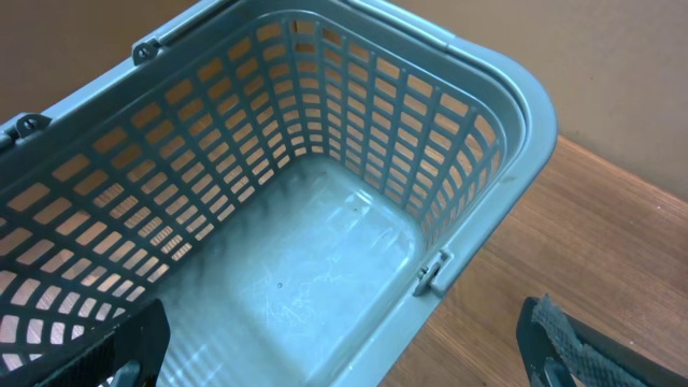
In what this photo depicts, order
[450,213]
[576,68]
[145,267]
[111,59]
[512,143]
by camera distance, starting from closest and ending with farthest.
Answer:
[512,143] → [450,213] → [145,267] → [576,68] → [111,59]

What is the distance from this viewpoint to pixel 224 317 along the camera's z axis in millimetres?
423

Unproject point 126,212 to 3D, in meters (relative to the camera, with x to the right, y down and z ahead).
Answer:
(-0.225, 0.018, 0.357)

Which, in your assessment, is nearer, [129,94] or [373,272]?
[129,94]

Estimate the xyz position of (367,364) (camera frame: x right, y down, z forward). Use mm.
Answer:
(11, 82, 167)

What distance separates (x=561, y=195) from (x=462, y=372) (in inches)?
11.54

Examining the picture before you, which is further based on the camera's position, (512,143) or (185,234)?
(185,234)

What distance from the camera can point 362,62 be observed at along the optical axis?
33.9 cm

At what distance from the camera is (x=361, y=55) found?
351mm

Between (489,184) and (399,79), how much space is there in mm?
149

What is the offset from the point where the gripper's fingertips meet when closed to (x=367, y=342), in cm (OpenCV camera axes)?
(1.2, 4.0, 7.9)

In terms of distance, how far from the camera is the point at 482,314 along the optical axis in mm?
434

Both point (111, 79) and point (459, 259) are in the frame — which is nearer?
point (459, 259)

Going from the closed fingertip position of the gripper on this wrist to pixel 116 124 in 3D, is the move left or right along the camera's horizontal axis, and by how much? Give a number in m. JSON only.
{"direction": "left", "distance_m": 0.195}

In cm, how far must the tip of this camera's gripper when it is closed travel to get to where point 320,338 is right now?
34.6

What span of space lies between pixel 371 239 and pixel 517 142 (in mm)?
265

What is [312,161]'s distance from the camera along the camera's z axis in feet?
1.687

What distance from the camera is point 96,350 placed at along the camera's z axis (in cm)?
6.9

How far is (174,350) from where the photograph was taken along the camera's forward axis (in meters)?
0.408

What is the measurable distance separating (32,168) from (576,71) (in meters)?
0.624

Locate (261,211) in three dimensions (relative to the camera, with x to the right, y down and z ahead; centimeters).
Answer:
(-11.5, 2.3, 48.3)

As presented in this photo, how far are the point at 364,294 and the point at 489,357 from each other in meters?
0.163

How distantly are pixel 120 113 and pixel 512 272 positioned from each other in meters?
0.474

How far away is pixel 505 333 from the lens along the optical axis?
421 millimetres

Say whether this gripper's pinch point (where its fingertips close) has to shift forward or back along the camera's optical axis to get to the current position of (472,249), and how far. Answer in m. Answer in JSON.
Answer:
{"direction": "forward", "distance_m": 0.089}

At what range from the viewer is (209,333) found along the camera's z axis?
0.415 m

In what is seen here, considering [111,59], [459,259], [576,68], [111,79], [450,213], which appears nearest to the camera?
[459,259]
